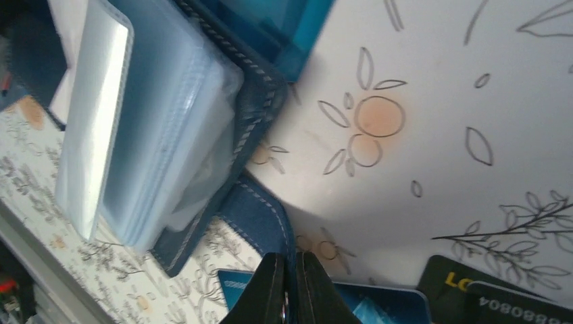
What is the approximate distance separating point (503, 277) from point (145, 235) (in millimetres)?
106

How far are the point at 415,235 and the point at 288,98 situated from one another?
5.4 centimetres

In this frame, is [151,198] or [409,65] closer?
[409,65]

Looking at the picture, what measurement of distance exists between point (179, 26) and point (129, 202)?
59 mm

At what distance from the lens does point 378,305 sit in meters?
0.090

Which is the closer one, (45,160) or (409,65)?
(409,65)

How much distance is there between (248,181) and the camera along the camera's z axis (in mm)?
104

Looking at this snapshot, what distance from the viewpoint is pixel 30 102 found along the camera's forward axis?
17.8 cm

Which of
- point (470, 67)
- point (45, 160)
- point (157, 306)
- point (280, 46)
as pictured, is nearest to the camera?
point (470, 67)

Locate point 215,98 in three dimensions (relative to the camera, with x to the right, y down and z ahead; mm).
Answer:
(-19, -17, 75)

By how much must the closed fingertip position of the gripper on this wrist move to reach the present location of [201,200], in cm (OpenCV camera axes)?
(-3.2, -2.2, 0.4)

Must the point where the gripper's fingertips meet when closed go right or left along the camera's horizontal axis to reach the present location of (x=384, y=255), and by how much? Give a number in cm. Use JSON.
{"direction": "right", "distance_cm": 2.7}

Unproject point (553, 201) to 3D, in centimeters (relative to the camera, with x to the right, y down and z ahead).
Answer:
(5.8, 0.8, 6.3)

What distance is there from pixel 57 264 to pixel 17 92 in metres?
0.141

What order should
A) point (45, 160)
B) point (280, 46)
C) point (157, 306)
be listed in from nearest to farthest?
1. point (280, 46)
2. point (157, 306)
3. point (45, 160)

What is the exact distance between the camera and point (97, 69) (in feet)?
0.266

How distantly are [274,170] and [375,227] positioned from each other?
0.037m

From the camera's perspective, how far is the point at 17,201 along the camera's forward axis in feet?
0.776

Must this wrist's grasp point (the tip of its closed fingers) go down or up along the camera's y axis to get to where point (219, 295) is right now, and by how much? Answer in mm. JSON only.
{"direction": "down", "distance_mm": 26}

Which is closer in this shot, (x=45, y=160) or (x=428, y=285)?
(x=428, y=285)

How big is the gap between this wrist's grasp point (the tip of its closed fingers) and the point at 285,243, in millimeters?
8

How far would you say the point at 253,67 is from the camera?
7.8 cm

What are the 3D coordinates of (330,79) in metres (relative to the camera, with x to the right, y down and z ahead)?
(0.012, -0.024, 0.081)

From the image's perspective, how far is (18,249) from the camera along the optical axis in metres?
0.264

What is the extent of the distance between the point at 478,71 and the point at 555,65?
1.3cm

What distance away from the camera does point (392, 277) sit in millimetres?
86

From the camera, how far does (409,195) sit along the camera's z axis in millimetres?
78
